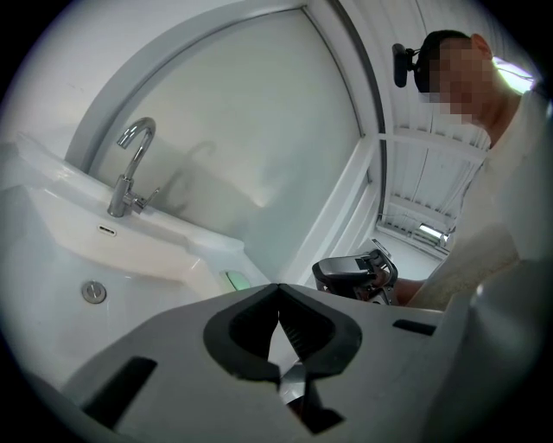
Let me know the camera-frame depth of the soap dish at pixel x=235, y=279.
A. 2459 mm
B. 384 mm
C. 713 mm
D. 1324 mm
B
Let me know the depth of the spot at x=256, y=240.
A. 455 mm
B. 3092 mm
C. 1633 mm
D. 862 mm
D
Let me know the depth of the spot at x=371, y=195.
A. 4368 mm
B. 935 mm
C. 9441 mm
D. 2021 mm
D
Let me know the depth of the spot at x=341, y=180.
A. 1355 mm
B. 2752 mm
A
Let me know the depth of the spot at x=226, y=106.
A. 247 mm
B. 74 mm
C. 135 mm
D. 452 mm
D
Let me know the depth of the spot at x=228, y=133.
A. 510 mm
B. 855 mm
A
